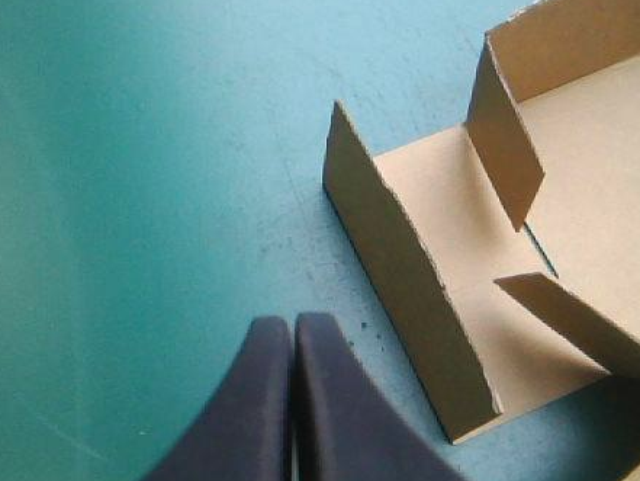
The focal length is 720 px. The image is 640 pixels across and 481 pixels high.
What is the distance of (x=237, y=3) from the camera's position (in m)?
0.54

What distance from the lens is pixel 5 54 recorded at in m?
0.52

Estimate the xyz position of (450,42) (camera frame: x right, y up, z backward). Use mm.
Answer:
(96, 145, -523)

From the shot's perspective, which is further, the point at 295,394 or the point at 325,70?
the point at 325,70

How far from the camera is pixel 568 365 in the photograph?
437 millimetres

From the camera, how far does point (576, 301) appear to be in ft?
1.14

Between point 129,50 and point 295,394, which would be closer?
point 295,394

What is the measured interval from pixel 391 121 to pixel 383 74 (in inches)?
1.54

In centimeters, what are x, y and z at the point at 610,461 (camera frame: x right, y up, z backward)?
(16.0, -12.1, -42.2)

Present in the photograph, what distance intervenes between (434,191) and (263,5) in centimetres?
19.8

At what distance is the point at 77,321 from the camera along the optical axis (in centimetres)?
44.7

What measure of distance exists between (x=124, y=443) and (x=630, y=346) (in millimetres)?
276

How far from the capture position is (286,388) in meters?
0.10

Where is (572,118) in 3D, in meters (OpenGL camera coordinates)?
(0.172, 0.084, -0.495)

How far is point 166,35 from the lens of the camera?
1.722 ft

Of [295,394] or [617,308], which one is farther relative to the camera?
[617,308]

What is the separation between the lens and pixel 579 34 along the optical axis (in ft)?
1.50

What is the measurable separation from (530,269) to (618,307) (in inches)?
2.13

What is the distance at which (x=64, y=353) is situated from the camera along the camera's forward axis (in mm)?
440

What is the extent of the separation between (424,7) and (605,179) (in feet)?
0.59
